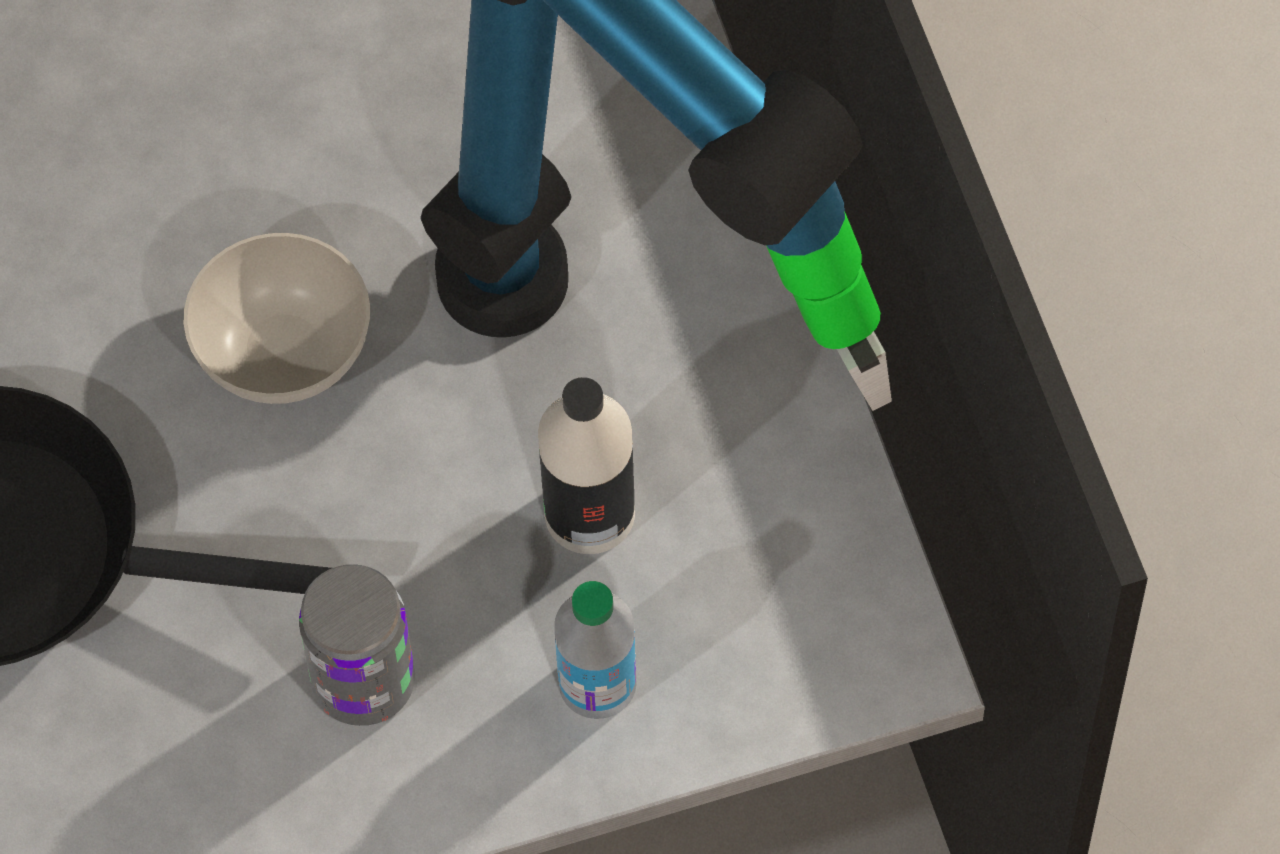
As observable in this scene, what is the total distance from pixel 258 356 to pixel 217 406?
5.2 centimetres

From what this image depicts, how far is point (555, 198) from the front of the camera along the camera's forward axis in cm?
322.2

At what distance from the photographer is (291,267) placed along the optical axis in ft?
10.891

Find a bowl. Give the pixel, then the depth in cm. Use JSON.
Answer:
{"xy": [277, 317], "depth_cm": 332.5}

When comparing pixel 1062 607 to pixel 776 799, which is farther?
pixel 776 799

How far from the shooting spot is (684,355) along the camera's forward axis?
130.25 inches

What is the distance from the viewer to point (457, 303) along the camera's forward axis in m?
3.295

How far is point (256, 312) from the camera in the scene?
3.325 m

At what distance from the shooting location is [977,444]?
3377mm

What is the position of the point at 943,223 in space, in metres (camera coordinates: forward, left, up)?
(3.266, -0.236, 0.158)

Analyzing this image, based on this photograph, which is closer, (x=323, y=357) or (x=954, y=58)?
(x=323, y=357)

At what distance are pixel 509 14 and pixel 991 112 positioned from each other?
5.254 feet

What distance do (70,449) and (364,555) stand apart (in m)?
0.245

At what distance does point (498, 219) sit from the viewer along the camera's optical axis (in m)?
3.185

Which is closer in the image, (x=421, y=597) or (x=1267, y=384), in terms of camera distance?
(x=421, y=597)

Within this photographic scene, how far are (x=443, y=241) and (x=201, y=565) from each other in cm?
31.2

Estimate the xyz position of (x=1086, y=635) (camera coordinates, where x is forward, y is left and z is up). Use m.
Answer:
(3.180, -0.337, -0.158)

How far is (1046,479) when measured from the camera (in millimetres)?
3163
